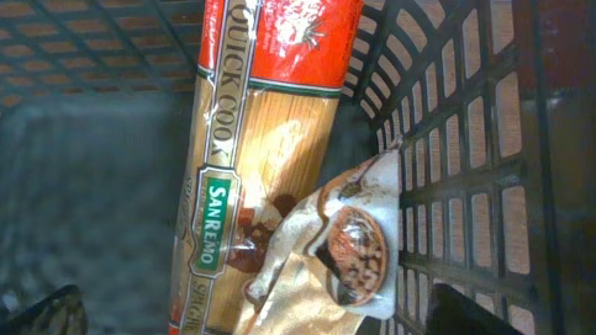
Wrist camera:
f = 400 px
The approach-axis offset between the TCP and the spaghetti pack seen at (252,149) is 12.2cm.
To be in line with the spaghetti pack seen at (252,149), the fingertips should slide 0.4cm left.
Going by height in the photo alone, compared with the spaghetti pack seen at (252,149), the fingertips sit lower.
